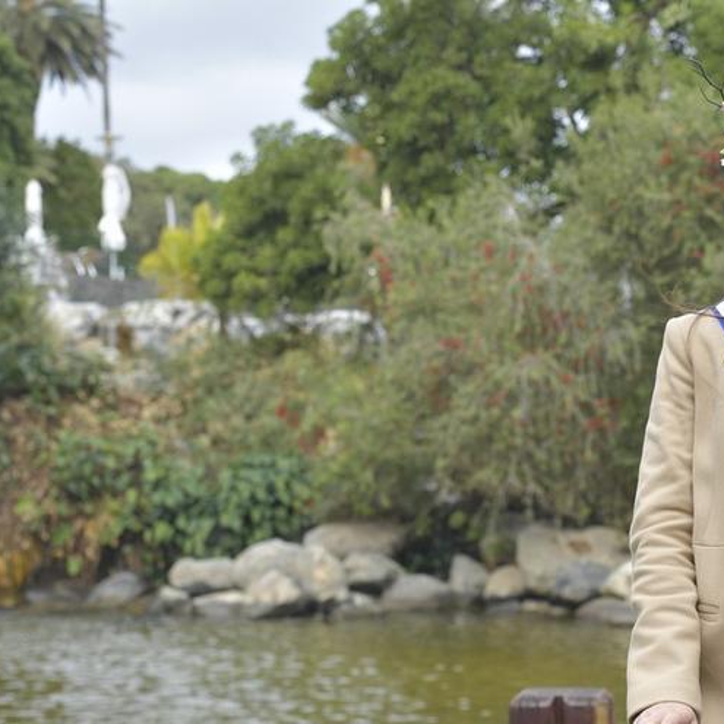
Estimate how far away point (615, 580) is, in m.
12.547
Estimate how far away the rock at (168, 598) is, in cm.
1321.9
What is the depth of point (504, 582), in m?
13.195
